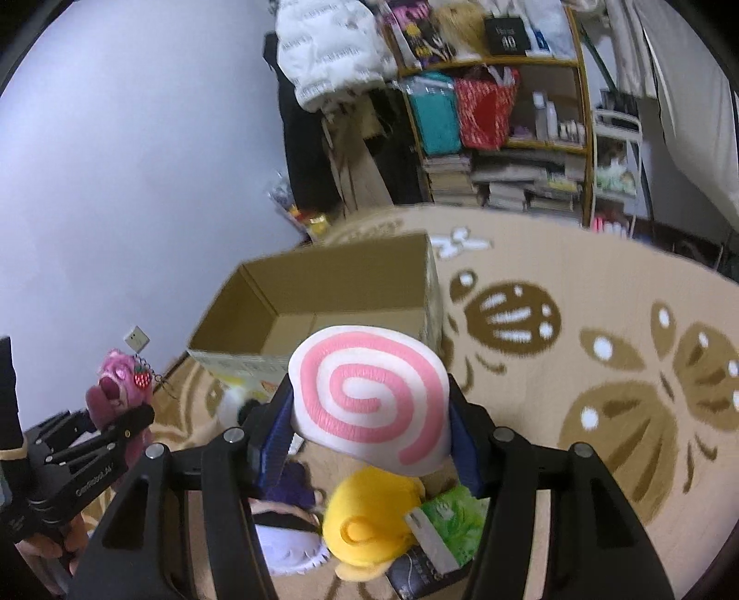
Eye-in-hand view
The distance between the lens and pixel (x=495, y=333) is 295 millimetres.
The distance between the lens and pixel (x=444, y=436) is 90 millimetres.
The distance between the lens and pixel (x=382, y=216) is 612 millimetres.
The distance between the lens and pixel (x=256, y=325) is 371 millimetres.
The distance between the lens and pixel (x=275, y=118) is 1067 millimetres.
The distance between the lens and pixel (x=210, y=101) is 826 millimetres.
